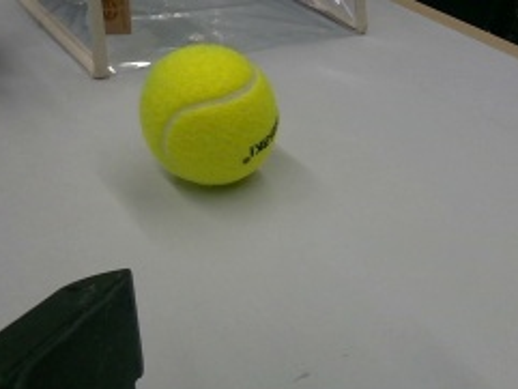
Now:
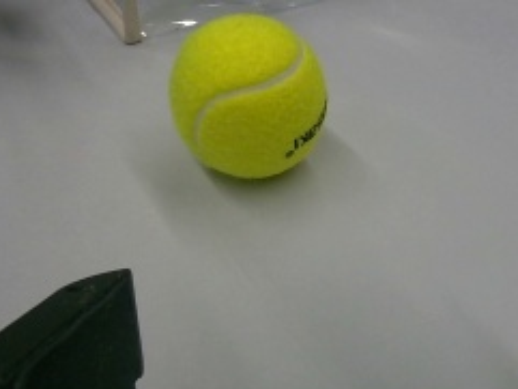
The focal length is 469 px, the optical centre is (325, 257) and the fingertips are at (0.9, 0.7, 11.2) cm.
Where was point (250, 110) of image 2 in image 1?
[212, 120]
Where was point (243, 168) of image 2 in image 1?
[206, 173]
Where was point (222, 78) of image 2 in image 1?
[187, 93]
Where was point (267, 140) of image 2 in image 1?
[227, 147]
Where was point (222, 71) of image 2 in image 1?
[187, 88]
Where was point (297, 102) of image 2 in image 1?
[252, 114]
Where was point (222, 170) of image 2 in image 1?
[187, 178]
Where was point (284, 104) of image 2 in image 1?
[241, 116]
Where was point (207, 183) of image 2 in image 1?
[173, 191]
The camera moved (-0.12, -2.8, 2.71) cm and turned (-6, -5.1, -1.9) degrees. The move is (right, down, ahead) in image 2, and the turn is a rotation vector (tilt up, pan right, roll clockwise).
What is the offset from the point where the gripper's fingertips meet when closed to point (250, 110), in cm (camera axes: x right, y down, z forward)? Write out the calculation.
Same point in image 1: (212, 120)
Lens distortion: small
Without the rotation = (212, 120) rotated by (6, 5.1, 1.9) degrees = (258, 65)
Disparity in y = 65 - 110 = -45 px
Pixels from centre = 65 - 257 = -192 px
Depth = (focal length * move down - pixels from centre * move ahead) / disparity = (469 * (-2.8) - (-192) * 2.71) / (-45) = (-1313.2 - (-520.32)) / (-45) = -792.88 / (-45) = 17.6 cm
Right of the camera = (x - centre x) * depth / focal length = (250 - 325) * 17.6 / 469 = -2.8 cm
Down from the camera = (y - centre y) * depth / focal length = (110 - 257) * 17.6 / 469 = -5.5 cm
From the fingertips = (right, down, depth) - fingertips = (-2.8, -5.5, 17.6) - (0.9, 0.7, 11.2) = (-3.7, -6.2, 6.4) cm
Would the fingertips close on that exact spot? no
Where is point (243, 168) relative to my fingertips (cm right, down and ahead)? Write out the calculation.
Same point in image 1: (206, 173)
Lens distortion: small
Without the rotation = (206, 173) rotated by (6, 5.1, 1.9) degrees = (251, 120)
Disparity in y = 120 - 168 = -48 px
Pixels from centre = 120 - 257 = -137 px
Depth = (focal length * move down - pixels from centre * move ahead) / disparity = (469 * (-2.8) - (-137) * 2.71) / (-48) = (-1313.2 - (-371.27)) / (-48) = -941.93 / (-48) = 19.6 cm
Right of the camera = (x - centre x) * depth / focal length = (243 - 325) * 19.6 / 469 = -3.4 cm
Down from the camera = (y - centre y) * depth / focal length = (168 - 257) * 19.6 / 469 = -3.7 cm
From the fingertips = (right, down, depth) - fingertips = (-3.4, -3.7, 19.6) - (0.9, 0.7, 11.2) = (-4.3, -4.4, 8.4) cm
Would the fingertips close on that exact spot? no
